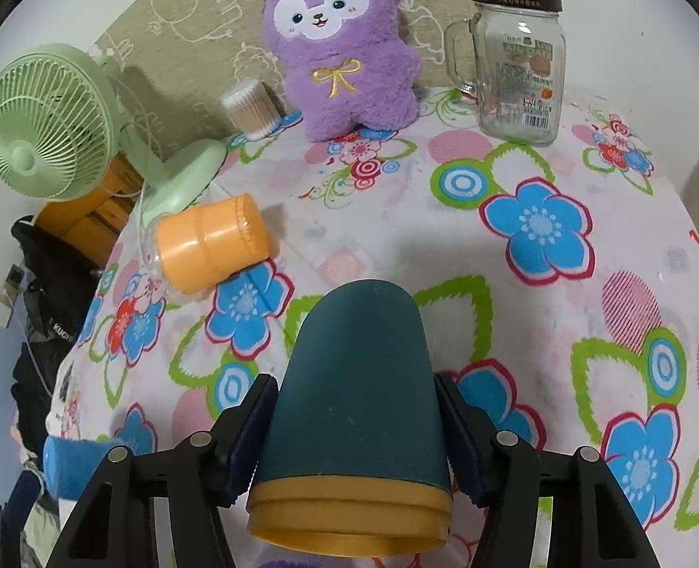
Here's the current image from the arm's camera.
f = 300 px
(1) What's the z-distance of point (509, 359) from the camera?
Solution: Looks like 0.140 m.
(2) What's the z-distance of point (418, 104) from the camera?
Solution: Looks like 0.286 m.
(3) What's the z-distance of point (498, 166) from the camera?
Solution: Looks like 0.208 m.
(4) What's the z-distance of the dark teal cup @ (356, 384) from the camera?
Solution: Looks like 0.082 m.
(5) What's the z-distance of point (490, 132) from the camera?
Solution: Looks like 0.227 m.
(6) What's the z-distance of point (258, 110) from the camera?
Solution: Looks like 0.321 m.
